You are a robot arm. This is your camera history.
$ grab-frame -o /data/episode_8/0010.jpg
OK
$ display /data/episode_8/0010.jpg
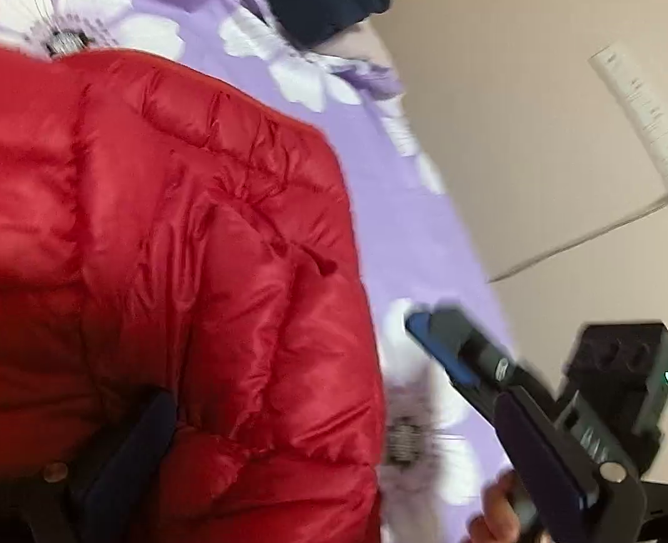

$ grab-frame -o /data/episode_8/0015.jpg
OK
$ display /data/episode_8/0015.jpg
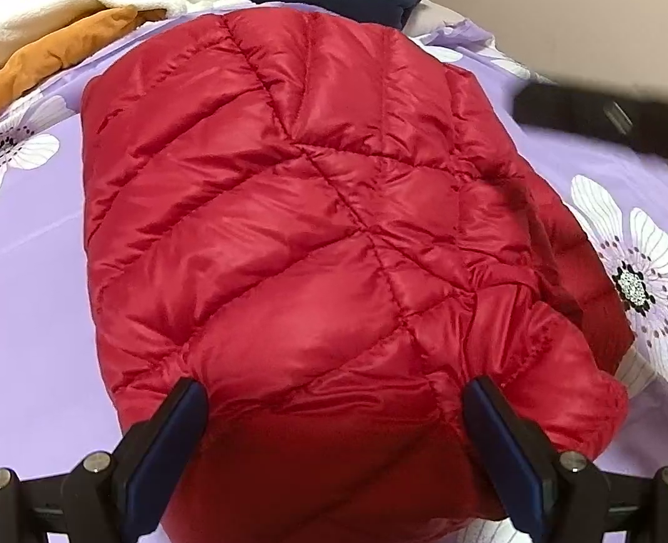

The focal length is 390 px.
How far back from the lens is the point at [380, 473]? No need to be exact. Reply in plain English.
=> 4 inches or so.
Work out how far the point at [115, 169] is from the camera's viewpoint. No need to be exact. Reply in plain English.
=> Roughly 6 inches.
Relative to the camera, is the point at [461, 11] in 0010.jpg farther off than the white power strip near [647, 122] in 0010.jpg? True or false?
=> true
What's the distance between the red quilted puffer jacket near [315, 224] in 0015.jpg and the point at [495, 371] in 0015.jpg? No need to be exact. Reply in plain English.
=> About 3 inches.
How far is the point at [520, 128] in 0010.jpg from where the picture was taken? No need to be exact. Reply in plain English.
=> 37 inches, roughly.
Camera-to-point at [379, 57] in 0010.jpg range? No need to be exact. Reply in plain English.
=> About 22 inches from the camera.
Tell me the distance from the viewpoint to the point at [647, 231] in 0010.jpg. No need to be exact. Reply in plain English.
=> About 29 inches.
